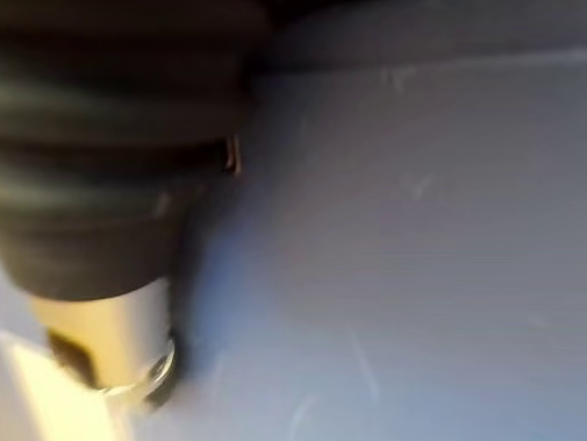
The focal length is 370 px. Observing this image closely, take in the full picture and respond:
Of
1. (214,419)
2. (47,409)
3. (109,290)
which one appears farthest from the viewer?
(47,409)

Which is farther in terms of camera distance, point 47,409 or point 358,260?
point 47,409

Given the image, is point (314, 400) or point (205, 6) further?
point (314, 400)

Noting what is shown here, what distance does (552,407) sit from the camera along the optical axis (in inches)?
2.54

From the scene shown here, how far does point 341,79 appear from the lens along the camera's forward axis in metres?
0.063

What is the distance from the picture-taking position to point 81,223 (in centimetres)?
6.2

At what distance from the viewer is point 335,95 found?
6.4 cm

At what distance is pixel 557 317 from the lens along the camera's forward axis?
60 mm

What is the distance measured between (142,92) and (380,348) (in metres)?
0.063

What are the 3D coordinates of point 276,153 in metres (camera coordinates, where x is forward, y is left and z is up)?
(0.071, 0.003, 0.013)

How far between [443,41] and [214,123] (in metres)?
0.038

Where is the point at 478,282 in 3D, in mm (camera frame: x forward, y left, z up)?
(64, -32, -11)

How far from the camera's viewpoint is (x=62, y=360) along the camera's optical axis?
0.272 feet

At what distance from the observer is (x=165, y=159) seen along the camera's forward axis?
6.5 centimetres

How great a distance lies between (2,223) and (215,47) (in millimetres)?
46

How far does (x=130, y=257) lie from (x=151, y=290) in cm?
1.1

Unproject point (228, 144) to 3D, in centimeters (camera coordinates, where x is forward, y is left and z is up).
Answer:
(7.3, 1.3, 1.5)

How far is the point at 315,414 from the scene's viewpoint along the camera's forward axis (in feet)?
0.280

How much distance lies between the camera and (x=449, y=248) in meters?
0.064

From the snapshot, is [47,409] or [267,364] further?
[47,409]

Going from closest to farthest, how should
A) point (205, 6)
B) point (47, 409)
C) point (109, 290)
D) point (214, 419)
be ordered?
point (205, 6)
point (109, 290)
point (214, 419)
point (47, 409)

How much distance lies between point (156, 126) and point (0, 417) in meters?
0.186
